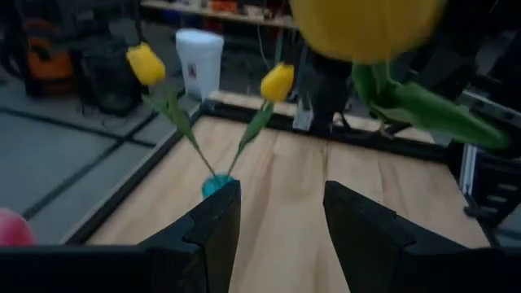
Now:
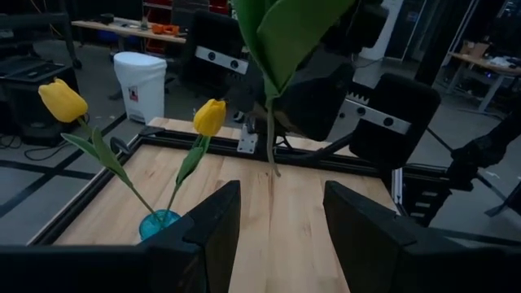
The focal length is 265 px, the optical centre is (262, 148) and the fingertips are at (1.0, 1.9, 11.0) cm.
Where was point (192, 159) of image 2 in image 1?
[256, 125]
